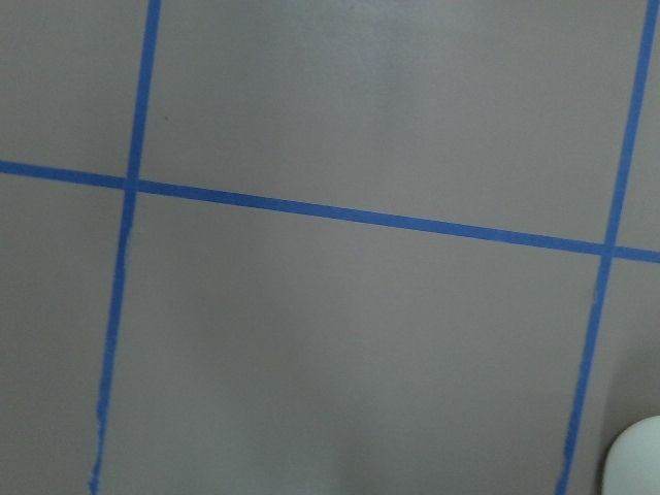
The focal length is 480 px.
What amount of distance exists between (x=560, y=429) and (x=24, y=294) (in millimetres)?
468

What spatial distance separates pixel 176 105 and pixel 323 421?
0.289 meters

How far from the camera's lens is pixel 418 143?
392mm

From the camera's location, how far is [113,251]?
39.0cm

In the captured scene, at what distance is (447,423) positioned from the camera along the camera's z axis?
16.17 inches

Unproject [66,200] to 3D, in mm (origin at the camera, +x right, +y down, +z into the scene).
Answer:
(-215, -37, 386)

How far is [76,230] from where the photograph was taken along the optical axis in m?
0.388

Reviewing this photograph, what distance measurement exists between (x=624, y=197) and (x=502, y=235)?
108mm

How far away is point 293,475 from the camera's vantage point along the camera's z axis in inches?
16.12

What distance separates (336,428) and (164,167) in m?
0.261

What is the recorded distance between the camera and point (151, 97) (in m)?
0.383

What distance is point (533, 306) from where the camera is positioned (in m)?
0.405

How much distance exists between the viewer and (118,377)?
1.306 feet

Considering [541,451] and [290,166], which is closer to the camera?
[290,166]

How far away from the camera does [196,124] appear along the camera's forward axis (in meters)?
0.385

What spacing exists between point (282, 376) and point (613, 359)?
285 millimetres

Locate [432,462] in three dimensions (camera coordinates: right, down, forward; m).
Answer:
(0.088, 0.188, 0.413)

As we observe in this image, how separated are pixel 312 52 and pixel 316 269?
6.94 inches

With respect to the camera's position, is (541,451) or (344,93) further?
(541,451)

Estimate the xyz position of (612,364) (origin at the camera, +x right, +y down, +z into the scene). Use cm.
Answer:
(24.3, 10.3, 41.2)
